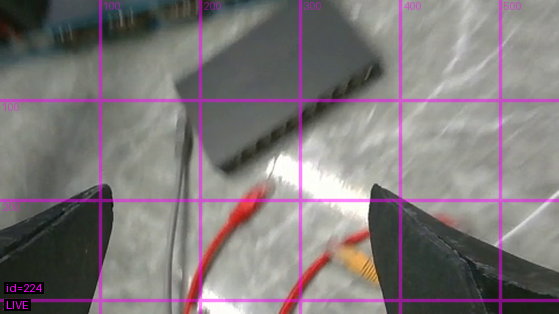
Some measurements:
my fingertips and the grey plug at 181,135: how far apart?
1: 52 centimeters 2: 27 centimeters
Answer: 2: 27 centimeters
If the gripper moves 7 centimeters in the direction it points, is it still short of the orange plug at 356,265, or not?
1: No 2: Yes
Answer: 1: No
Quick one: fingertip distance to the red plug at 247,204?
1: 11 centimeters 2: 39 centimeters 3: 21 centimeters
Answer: 3: 21 centimeters
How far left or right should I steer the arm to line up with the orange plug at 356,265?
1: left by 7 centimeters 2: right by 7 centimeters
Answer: 2: right by 7 centimeters
